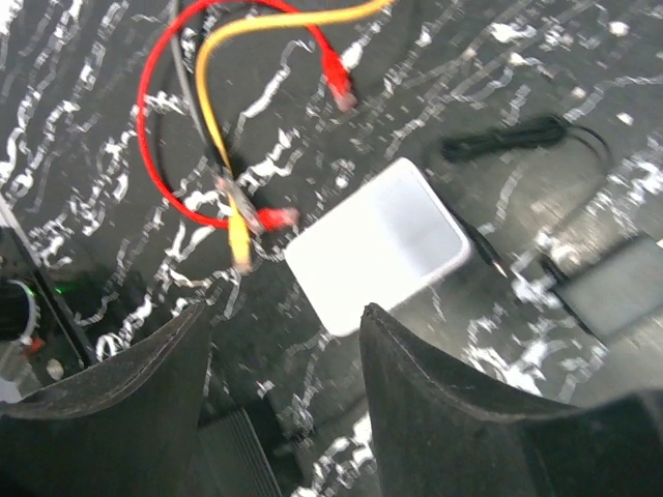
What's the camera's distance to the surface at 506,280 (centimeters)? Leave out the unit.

27.3

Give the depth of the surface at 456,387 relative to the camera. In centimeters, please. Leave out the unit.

7.9

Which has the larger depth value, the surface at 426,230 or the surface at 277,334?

surface at 277,334

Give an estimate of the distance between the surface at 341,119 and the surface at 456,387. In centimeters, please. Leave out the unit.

26.2

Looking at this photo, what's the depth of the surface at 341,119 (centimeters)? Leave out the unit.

31.5

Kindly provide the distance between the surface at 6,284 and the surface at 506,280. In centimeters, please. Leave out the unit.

46.3

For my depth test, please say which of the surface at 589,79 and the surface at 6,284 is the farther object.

surface at 6,284

